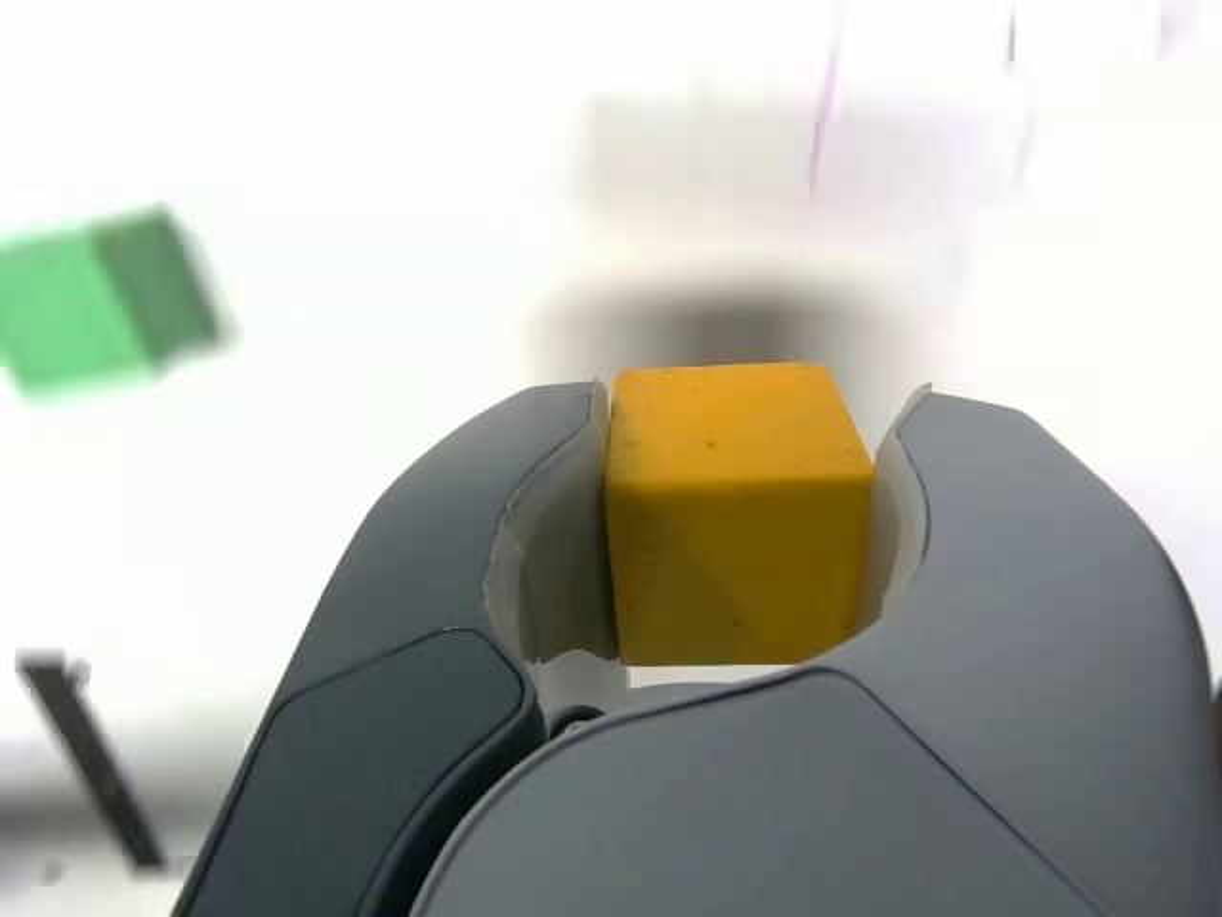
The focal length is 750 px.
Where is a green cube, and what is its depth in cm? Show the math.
Pixel: (104, 300)
Endpoints: (80, 229), (117, 375)
Size in the image = sqrt((117 - 80)^2 + (375 - 229)^2) = 151 px
Physical size: about 3.8 cm
Depth = focal length * physical size / size in the image = 750 * 3.8 / 151 = 18.9 cm
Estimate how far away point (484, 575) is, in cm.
8.2
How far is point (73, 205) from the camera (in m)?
0.22
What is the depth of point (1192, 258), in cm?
23.4
